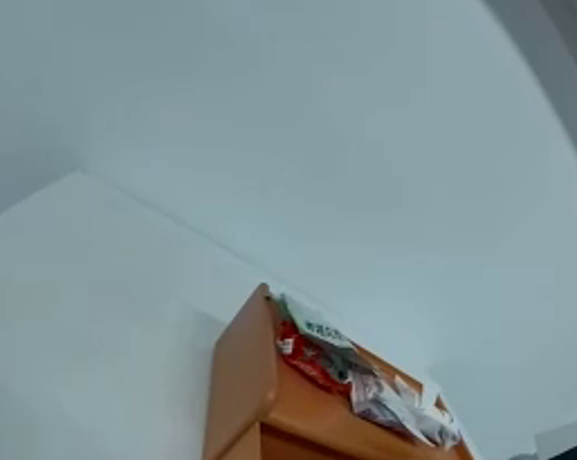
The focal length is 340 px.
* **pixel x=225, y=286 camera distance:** 0.436 meters
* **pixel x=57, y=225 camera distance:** 0.321 meters
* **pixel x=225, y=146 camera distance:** 0.509 meters
